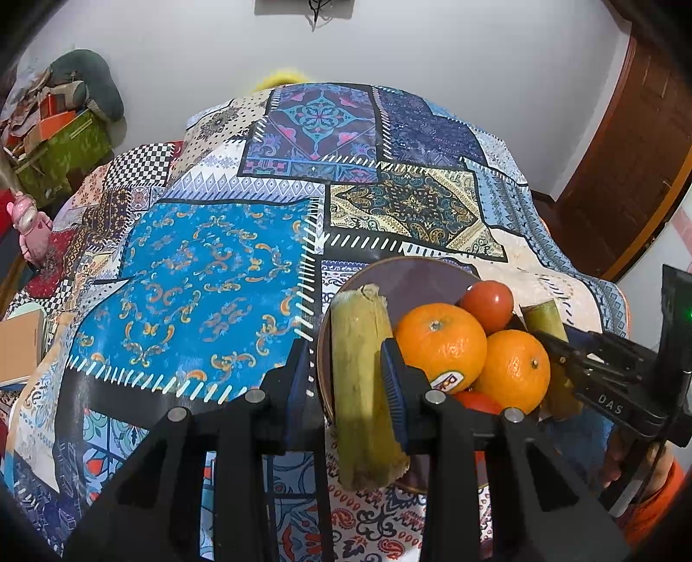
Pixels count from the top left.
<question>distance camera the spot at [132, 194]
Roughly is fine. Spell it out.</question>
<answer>fifty centimetres</answer>
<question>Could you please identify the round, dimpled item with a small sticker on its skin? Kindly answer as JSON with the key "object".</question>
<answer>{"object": "orange"}</answer>
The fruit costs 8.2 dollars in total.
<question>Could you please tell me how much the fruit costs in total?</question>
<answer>8.2 dollars</answer>
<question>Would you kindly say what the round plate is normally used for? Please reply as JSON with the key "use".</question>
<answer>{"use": "holding or serving food"}</answer>
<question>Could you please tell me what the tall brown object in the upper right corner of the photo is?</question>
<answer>A door</answer>
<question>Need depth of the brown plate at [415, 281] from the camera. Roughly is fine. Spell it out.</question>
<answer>twenty-two centimetres</answer>
